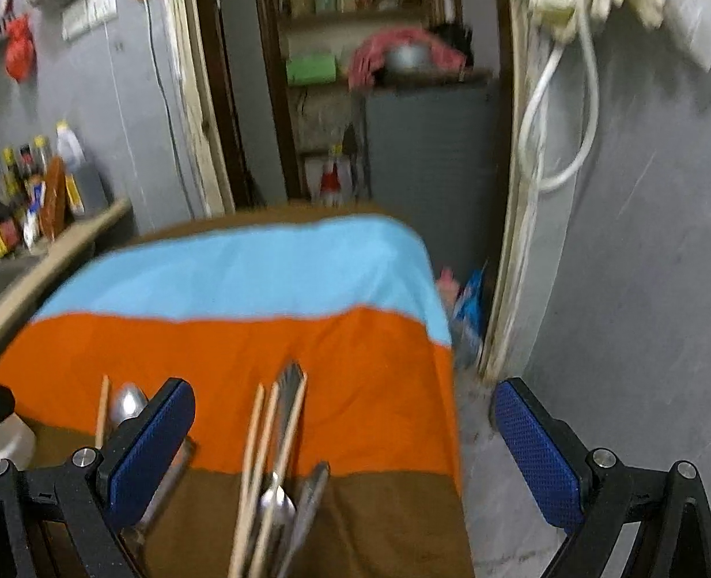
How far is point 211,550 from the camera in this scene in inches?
6.17

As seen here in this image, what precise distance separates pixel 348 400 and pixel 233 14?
1.982 meters

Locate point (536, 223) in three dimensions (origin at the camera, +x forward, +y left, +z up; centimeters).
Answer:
(75.2, -42.9, 15.2)

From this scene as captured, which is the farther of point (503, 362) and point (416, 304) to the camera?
point (503, 362)

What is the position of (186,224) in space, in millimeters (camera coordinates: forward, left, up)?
(490, 257, 97)

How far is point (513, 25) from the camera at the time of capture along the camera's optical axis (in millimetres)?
535

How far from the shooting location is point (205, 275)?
38.6 cm

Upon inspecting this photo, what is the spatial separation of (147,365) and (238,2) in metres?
1.926

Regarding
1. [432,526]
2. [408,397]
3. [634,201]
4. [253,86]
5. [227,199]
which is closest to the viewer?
[432,526]

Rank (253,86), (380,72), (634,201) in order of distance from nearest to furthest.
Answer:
(634,201), (380,72), (253,86)

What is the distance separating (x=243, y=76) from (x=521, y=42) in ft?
5.052

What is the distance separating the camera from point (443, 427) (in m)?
0.254

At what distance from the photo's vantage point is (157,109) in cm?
60.7

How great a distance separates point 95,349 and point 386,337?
11.93 inches

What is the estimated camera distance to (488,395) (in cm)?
106.2

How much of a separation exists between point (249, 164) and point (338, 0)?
1077mm

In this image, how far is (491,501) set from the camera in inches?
30.35

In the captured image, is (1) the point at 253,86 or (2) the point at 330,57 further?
(1) the point at 253,86

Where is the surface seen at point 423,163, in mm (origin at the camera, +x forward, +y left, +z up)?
(1045, -215, 388)

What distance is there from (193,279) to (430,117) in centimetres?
87.2

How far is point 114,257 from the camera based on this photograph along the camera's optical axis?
44.6cm

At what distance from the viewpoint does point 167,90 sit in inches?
23.02

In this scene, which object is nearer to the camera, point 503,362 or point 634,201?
point 634,201
